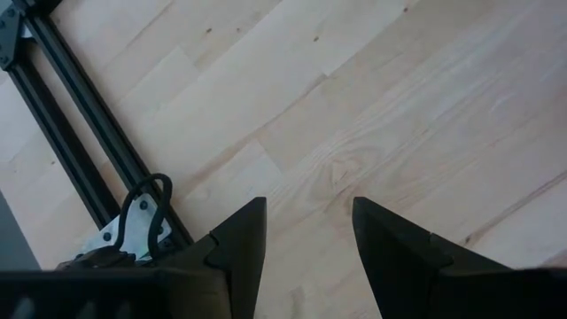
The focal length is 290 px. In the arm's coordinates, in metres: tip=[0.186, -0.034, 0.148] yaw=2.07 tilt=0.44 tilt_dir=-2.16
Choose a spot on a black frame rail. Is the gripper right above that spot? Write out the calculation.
Black frame rail: at (27, 21)
Spot straight below the gripper: (334, 189)
Gap right in the picture ≈ -0.359 m
Gap up in the picture ≈ 0.197 m
Picture right, in the arm's axes = (cos(yaw), sin(yaw)) = (cos(2.07), sin(2.07)) = (-0.479, 0.878)
Picture up, in the arm's axes = (-sin(yaw), cos(yaw)) = (-0.878, -0.479)
Move = gap right · picture right + gap up · picture up = -0.359 · (-0.479, 0.878) + 0.197 · (-0.878, -0.479) = (-0.001, -0.410) m
Target = tip + move = (0.186, -0.034) + (-0.001, -0.410) = (0.185, -0.444) m
Distance to move = √((-0.001)² + (-0.410)²) = 0.410 m
Lined up (within 0.02 m)? 0.410 ≥ 0.02, so no
